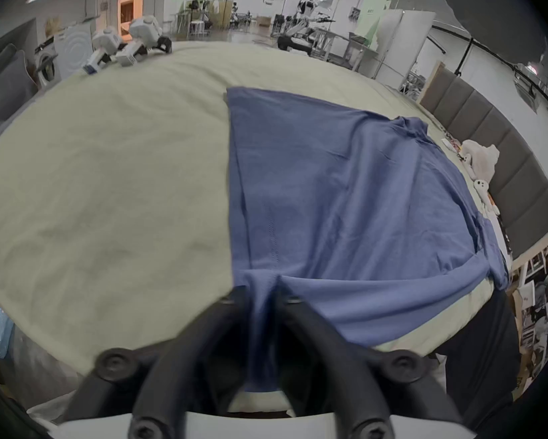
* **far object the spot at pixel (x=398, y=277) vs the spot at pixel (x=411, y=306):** The spot at pixel (x=398, y=277)
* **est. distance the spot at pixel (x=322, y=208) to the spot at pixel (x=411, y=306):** 5 inches
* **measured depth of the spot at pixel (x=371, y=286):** 5 inches
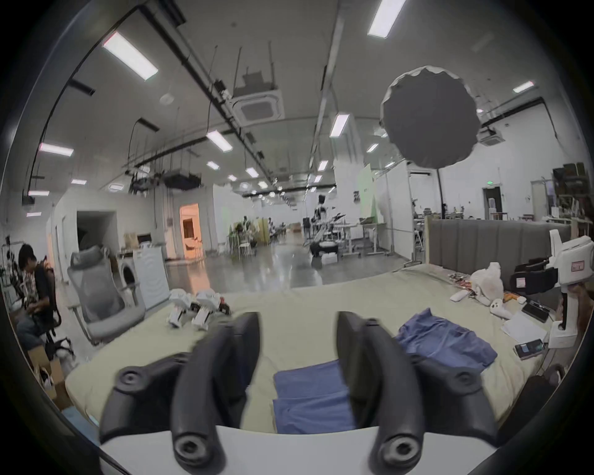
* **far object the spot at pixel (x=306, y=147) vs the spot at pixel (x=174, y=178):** The spot at pixel (x=306, y=147)
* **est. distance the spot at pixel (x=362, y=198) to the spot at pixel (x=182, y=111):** 249 inches
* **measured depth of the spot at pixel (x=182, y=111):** 155 inches
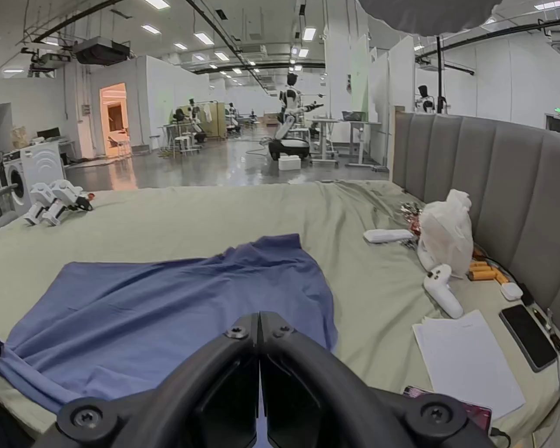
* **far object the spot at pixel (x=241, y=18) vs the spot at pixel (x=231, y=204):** The spot at pixel (x=241, y=18)
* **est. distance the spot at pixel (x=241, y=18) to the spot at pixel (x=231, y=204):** 314 inches
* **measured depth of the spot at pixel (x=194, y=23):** 208 inches
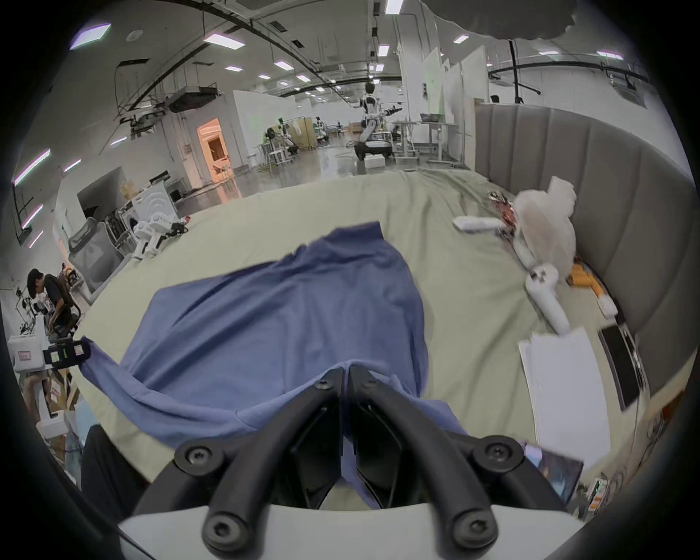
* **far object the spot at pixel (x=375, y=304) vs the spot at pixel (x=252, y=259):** The spot at pixel (x=252, y=259)
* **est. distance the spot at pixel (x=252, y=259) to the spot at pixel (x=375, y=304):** 13 inches
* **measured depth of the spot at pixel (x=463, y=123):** 87 inches
